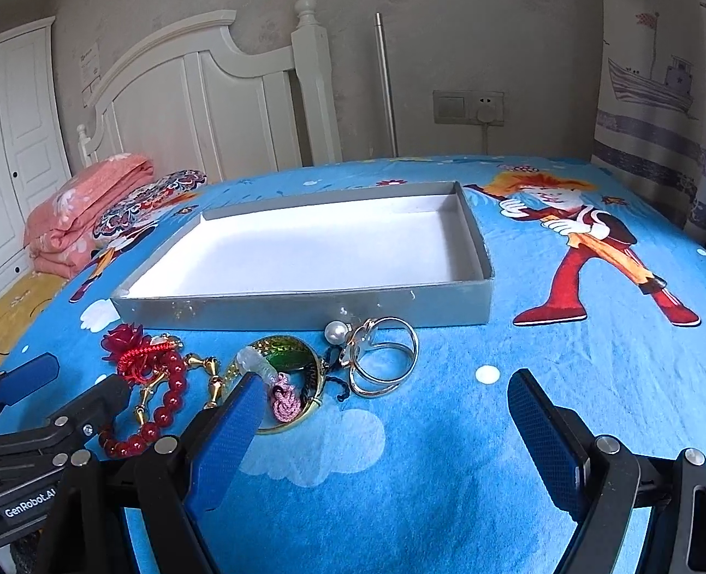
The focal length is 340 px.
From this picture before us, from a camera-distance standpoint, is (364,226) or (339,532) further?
(364,226)

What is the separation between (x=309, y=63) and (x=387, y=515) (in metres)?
0.90

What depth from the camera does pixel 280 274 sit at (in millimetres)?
270

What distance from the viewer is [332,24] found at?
693 millimetres

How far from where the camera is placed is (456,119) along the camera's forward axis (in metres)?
0.74

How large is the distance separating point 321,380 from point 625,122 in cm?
57.6

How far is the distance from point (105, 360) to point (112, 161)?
3.802 ft

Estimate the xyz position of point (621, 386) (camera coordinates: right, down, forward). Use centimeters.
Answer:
(13.7, 5.2, 12.8)

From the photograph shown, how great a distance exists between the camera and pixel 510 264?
23.3cm

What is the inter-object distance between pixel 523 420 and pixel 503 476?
0.135ft

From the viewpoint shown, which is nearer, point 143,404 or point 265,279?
point 143,404

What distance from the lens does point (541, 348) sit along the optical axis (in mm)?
163

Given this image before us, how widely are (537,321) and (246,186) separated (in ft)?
1.58

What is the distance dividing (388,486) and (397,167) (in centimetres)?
45.3

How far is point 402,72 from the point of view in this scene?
2.345 ft

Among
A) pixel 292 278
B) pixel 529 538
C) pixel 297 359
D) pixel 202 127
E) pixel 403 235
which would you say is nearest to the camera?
pixel 529 538

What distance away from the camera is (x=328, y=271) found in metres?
0.26

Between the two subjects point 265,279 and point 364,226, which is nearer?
point 265,279

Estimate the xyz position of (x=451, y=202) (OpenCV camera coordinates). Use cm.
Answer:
(9.4, -8.2, 31.0)

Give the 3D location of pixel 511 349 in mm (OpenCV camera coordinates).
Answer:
(86, 34, 168)

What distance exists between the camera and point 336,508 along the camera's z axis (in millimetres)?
116

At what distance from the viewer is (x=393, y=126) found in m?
0.73

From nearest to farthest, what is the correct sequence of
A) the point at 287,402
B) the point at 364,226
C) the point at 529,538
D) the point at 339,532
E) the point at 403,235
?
the point at 529,538 < the point at 339,532 < the point at 287,402 < the point at 403,235 < the point at 364,226
